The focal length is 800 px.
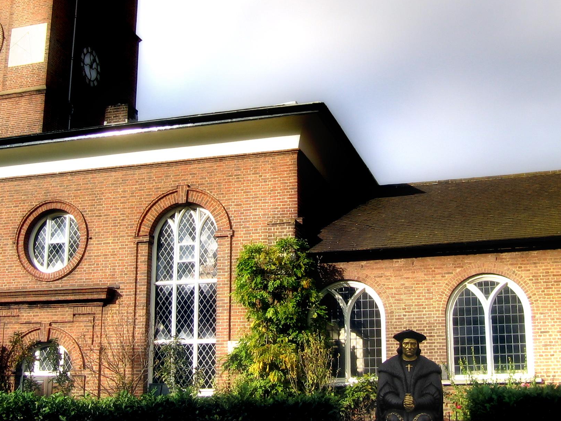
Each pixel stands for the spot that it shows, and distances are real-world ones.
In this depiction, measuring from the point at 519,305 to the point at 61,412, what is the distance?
988cm

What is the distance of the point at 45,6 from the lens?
23148 millimetres

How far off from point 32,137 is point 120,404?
10.8 metres

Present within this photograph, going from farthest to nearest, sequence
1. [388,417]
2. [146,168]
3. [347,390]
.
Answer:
1. [146,168]
2. [347,390]
3. [388,417]

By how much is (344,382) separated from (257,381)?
2045 mm

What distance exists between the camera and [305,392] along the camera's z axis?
15.6 metres

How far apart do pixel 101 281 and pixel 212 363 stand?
3363 millimetres

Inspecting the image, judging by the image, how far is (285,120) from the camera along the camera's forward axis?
17883mm

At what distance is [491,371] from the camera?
1628 cm

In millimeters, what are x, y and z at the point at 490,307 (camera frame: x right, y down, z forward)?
(4387, 2023, 16680)

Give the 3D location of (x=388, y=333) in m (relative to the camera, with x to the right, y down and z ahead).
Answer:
(2.31, 2.63, 17.07)

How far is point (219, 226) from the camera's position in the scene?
1829 centimetres

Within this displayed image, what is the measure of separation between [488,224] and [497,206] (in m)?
1.25

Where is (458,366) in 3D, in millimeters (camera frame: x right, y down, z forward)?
(3705, 3243, 16611)

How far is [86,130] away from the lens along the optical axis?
1903 cm

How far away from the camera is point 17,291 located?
63.2 feet

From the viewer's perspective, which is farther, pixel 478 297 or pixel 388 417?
pixel 478 297

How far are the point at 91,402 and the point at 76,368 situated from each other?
26.4ft

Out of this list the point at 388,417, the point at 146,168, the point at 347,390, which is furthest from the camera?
the point at 146,168

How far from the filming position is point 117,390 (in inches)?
612

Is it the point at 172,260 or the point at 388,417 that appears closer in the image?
the point at 388,417

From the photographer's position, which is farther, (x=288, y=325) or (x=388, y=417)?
(x=288, y=325)

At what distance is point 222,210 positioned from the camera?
721 inches
